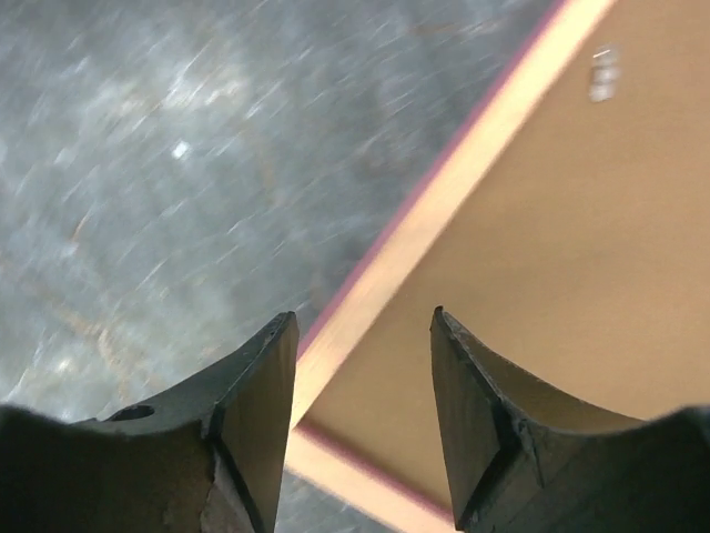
Operator: What's the camera depth reading for the spot at pixel (211,218)?
Robot: Approximately 198 millimeters.
Operator: At what distance from the camera does the spot at pixel (463,309) appear?
Robot: Estimated at 213 millimeters.
Operator: Give the depth of the spot at pixel (11,318) relative to the camera.
Robot: Maybe 194 millimeters.
Operator: What's the depth of the spot at pixel (708,111) in this frame?
Robot: Roughly 213 millimeters from the viewpoint.
Operator: How far is the spot at pixel (463,309) from the spot at pixel (449,210)?
Robot: Best guess: 45 millimeters.
Operator: What's the range from the camera to the spot at pixel (439,268)?
Robot: It's about 207 millimeters away.
Operator: The spot at pixel (211,218) is how far from the spot at pixel (439,268)?
Robot: The distance is about 98 millimeters.
Operator: What's the depth to the spot at pixel (449,210)?
Robot: About 202 millimeters.
